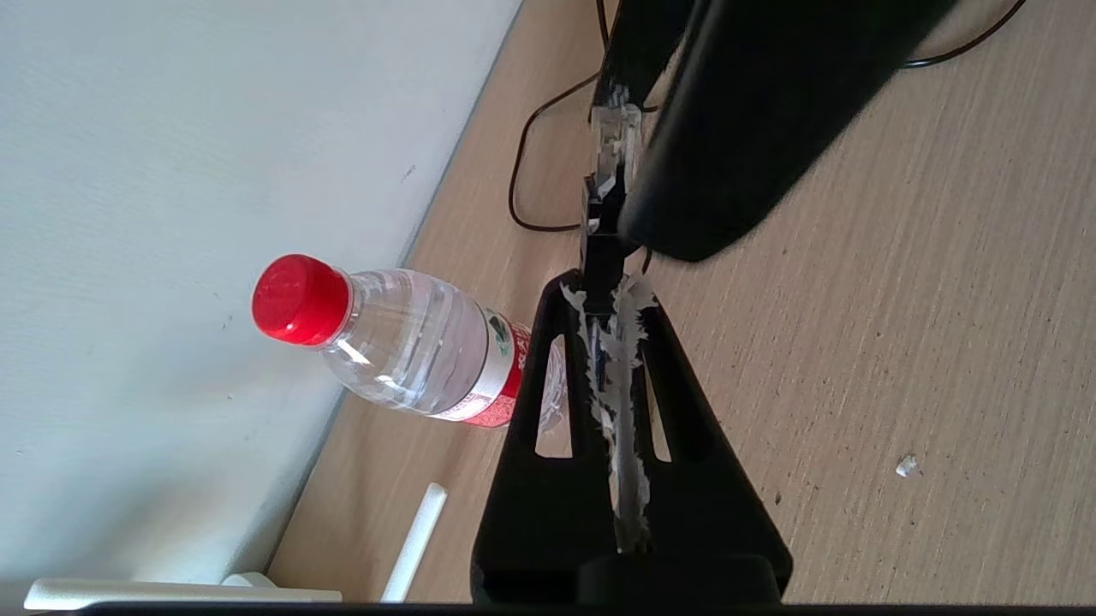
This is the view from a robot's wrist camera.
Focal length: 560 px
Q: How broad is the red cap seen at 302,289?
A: about 3.3 cm
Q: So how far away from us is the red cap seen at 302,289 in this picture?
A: about 19.6 cm
